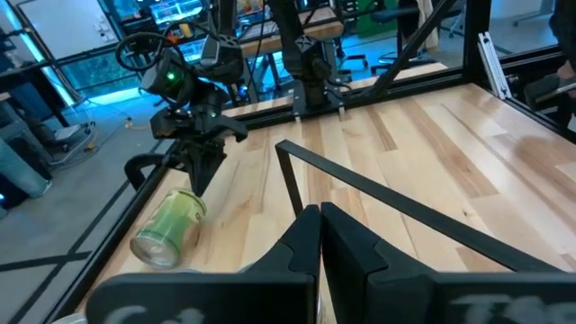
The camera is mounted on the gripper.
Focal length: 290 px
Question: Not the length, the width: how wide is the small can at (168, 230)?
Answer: I'd say 6.2 cm.

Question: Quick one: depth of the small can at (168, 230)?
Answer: The depth is 38.9 cm.

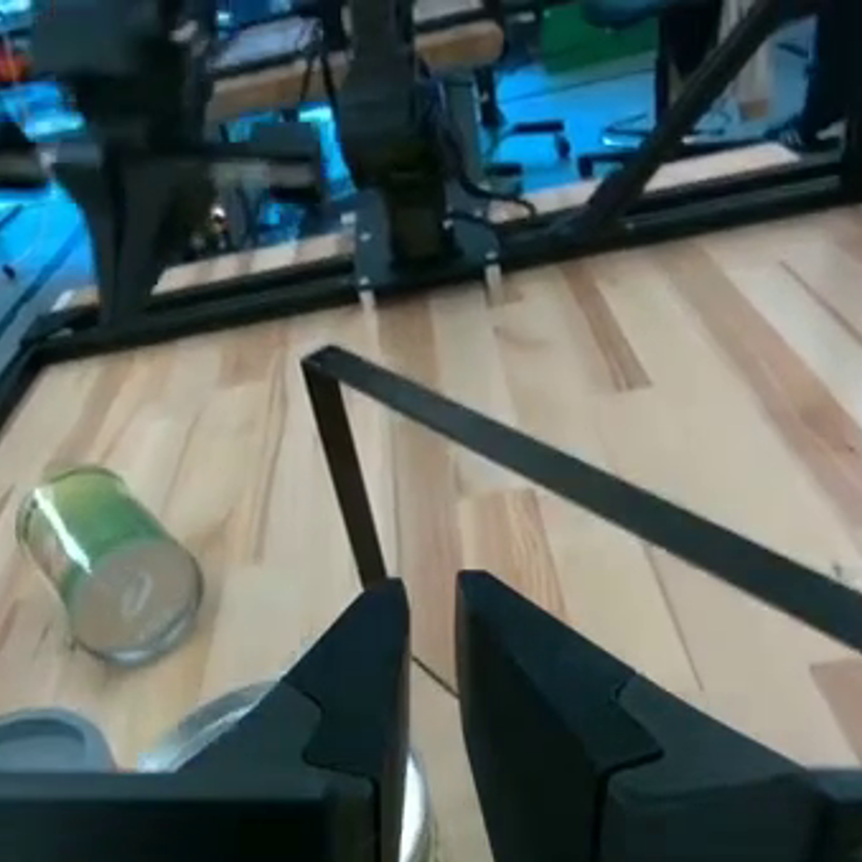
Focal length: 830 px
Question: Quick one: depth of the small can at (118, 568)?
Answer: The depth is 40.8 cm.

